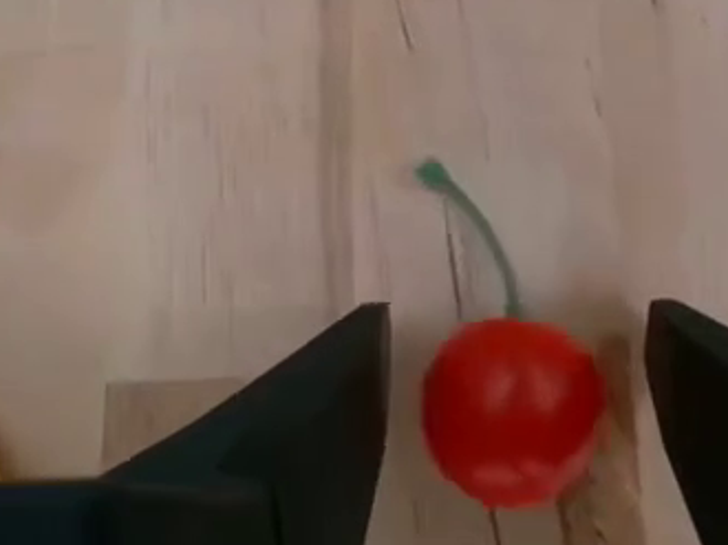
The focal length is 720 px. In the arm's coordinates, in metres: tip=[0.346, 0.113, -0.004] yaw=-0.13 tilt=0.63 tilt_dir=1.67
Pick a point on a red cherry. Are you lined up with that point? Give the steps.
Red cherry: at (515, 382)
Where the gripper would land if lowered straight down: (529, 333)
Offset right in the picture ≈ -0.002 m
Offset up in the picture ≈ -0.007 m
Picture right, in the arm's axes = (cos(yaw), sin(yaw)) = (cos(-0.13), sin(-0.13)) = (0.992, -0.130)
Picture up, in the arm's axes = (-sin(yaw), cos(yaw)) = (0.130, 0.992)
Move = offset right × picture right + offset up × picture up = -0.002 × (0.992, -0.130) + (-0.007) × (0.130, 0.992) = (-0.003, -0.007) m
Goal = tip + move = (0.346, 0.113) + (-0.003, -0.007) = (0.343, 0.106) m
Length of the move = √((-0.003)² + (-0.007)²) = 0.008 m
Lined up (within 0.02 m)? 0.008 < 0.02, so yes
